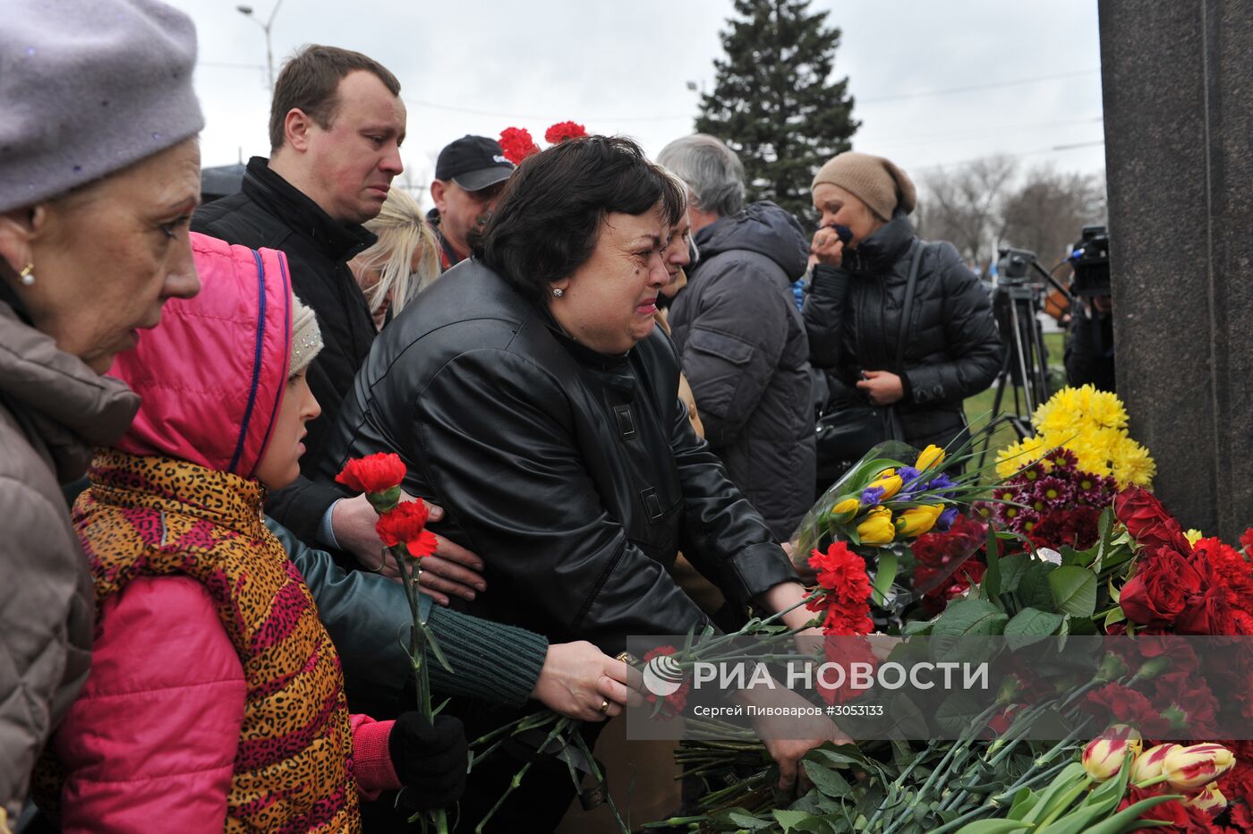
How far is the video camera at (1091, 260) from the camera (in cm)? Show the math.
Endpoints: (1088, 226), (1090, 295)
Physical size ≈ 33.0 cm
Apparent size = √((1090 − 1088)² + (295 − 226)²) = 69 px
Focal length ≈ 1030 px
Distance = focal length × physical size / apparent size = 1030 × 33.0 / 69 = 492.6 cm
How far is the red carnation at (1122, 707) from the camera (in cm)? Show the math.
Endpoints: (1082, 702), (1169, 723)
Physical size ≈ 13.0 cm
Apparent size = √((1169 − 1082)² + (723 − 702)²) = 89 px
Distance = focal length × physical size / apparent size = 1030 × 13.0 / 89 = 150.4 cm
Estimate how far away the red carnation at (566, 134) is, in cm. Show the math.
Endpoints: (544, 137), (585, 126)
Physical size ≈ 10.0 cm
Apparent size = √((585 − 544)² + (137 − 126)²) = 42 px
Distance = focal length × physical size / apparent size = 1030 × 10.0 / 42 = 245.2 cm
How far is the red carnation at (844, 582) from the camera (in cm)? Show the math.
Endpoints: (839, 541), (839, 635)
Physical size ≈ 14.5 cm
Apparent size = 635 − 541 = 94 px
Distance = focal length × physical size / apparent size = 1030 × 14.5 / 94 = 158.9 cm
